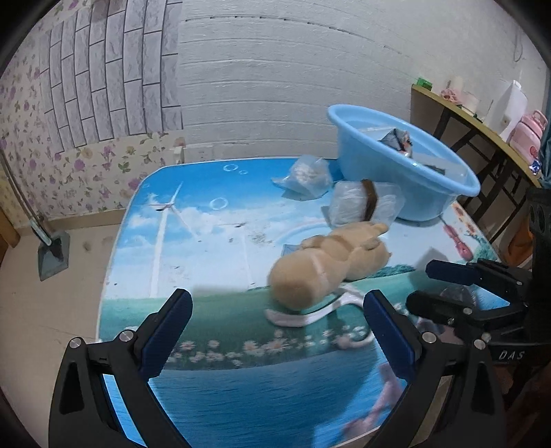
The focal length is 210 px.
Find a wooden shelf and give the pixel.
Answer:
(491, 134)

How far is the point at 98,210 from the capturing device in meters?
0.79

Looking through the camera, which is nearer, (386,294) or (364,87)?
(386,294)

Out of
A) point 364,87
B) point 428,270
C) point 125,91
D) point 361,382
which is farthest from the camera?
point 364,87

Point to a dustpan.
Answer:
(51, 251)

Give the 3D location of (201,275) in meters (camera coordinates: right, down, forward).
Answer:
(-0.066, 0.040, 0.175)

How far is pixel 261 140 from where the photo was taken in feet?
2.43

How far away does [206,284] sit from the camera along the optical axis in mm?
170

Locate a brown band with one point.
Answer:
(371, 199)

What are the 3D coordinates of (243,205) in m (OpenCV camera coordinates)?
(-0.038, -0.028, 0.242)

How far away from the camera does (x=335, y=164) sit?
334 mm

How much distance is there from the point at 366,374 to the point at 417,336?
9.4cm

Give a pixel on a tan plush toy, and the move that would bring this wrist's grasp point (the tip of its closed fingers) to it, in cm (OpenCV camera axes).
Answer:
(330, 261), offset (3.9, -1.2, 1.8)

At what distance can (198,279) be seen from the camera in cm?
17.2

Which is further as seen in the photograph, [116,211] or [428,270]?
[116,211]

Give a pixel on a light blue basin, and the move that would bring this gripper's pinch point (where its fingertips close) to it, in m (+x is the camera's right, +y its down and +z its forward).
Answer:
[406,169], offset (0.131, -0.096, 0.047)

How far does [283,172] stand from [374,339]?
242 millimetres

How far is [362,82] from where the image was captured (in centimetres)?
59.8

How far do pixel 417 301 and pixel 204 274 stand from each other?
182 mm

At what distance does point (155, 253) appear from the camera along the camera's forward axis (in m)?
0.18

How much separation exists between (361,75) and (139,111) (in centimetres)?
80.4

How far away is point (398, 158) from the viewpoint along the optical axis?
170 millimetres

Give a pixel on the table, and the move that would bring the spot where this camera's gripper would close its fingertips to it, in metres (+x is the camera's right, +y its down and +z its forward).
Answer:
(214, 214), offset (-0.070, -0.053, 0.098)
